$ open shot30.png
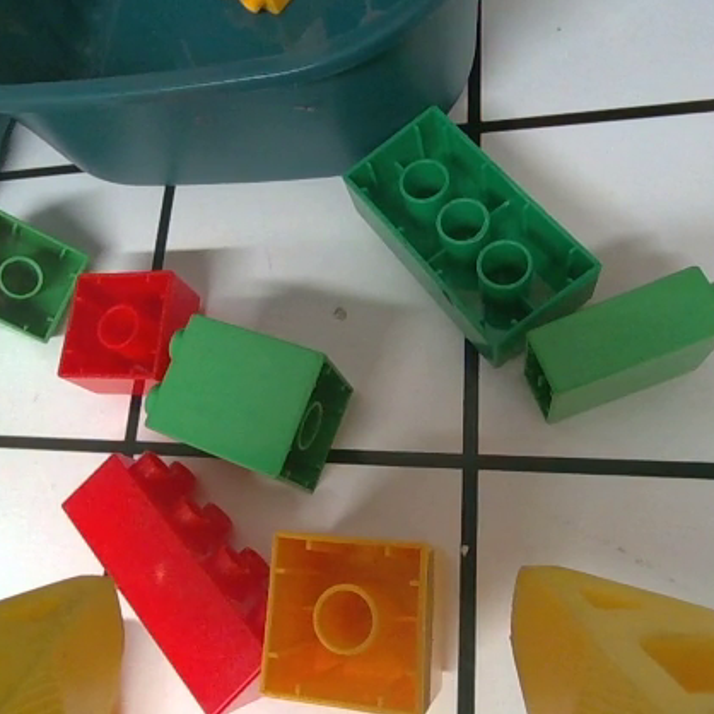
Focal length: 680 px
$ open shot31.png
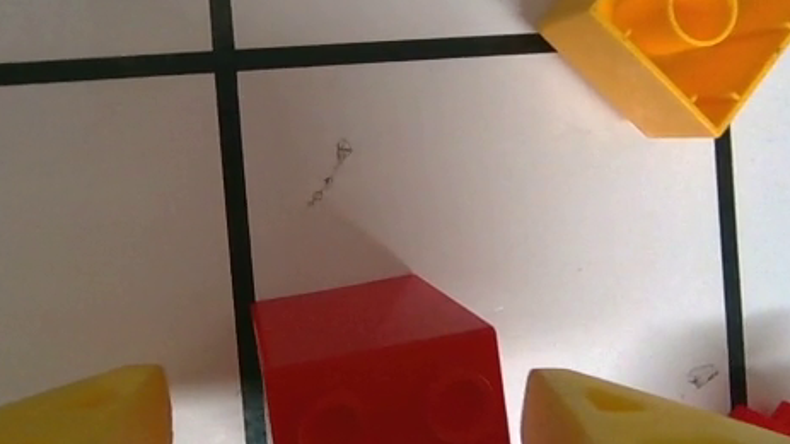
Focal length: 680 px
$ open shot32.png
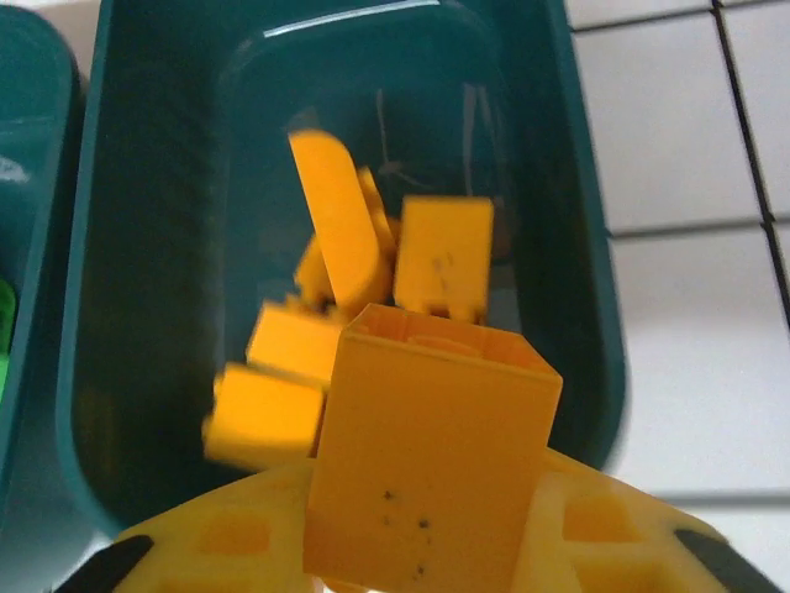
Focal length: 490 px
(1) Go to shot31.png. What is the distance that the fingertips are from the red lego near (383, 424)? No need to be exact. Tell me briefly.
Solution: Looks like 0.01 meters.
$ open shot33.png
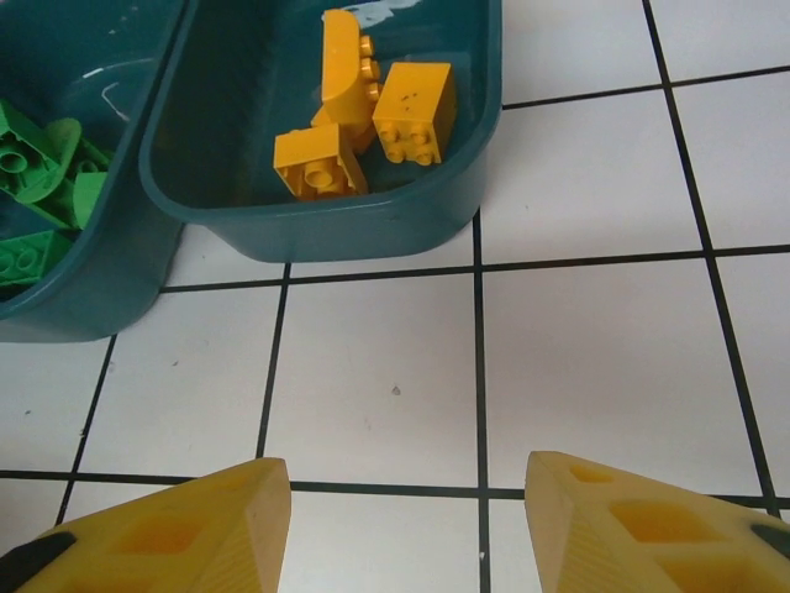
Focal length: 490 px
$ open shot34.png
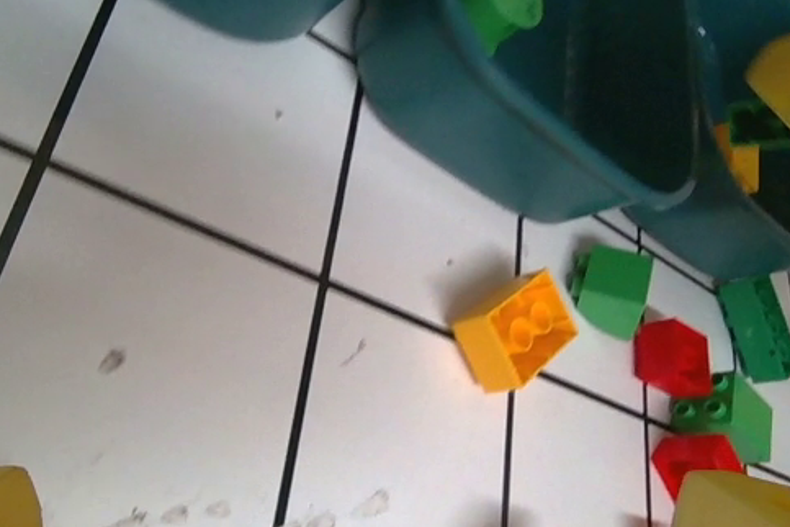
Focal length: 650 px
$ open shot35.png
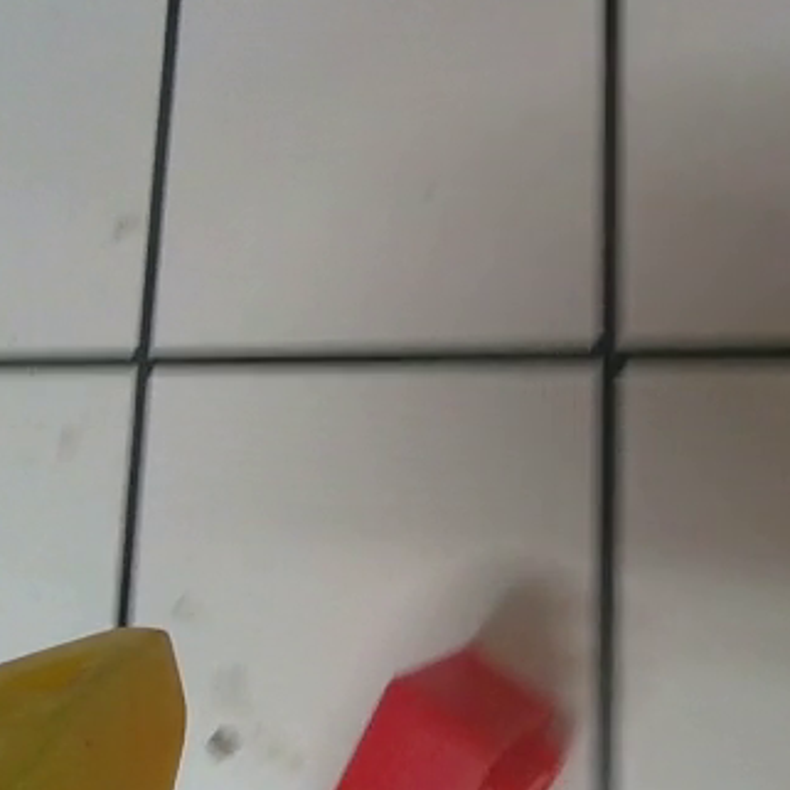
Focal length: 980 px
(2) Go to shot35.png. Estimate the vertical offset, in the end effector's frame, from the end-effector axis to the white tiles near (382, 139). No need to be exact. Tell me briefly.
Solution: Nudge it 0.02 meters up.
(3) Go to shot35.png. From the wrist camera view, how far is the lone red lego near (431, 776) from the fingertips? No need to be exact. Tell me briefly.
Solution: The lone red lego near (431, 776) is 0.06 meters away.
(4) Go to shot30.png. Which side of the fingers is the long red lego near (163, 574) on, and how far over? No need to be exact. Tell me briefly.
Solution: It's 0.03 meters to the left.
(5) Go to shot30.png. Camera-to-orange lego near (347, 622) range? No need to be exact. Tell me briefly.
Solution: About 0.14 meters from the camera.
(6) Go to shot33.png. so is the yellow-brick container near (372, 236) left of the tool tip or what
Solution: Yep.
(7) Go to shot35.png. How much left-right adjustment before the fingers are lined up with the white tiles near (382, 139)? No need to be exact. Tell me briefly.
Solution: 0.02 meters to the left, roughly.
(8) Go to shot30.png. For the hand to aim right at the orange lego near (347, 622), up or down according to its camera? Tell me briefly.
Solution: In the picture, down.
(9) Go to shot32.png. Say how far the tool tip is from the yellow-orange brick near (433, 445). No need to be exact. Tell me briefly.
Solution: roughly 0.03 meters
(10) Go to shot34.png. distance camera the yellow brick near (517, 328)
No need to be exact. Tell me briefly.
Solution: Depth: 0.25 meters.
